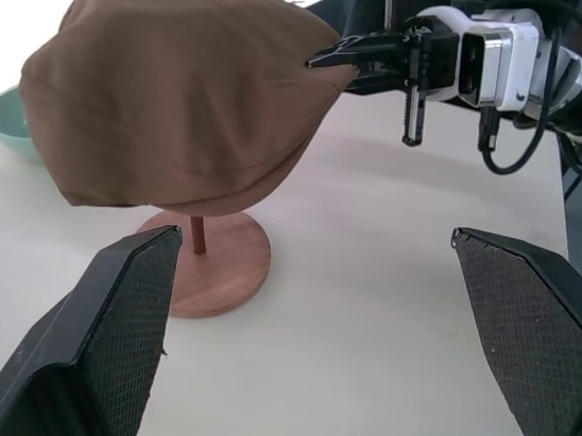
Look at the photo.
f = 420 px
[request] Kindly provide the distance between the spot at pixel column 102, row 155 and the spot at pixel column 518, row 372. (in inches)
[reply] approx. 8.9 in
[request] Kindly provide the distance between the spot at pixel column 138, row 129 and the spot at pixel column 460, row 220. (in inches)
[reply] approx. 14.6 in
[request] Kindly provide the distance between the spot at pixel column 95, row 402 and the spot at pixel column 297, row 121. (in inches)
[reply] approx. 8.2 in
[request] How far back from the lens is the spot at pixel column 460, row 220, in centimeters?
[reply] approx. 47.7 cm
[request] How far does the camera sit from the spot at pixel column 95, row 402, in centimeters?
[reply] approx. 6.1 cm
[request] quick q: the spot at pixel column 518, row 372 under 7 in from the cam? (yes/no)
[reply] yes
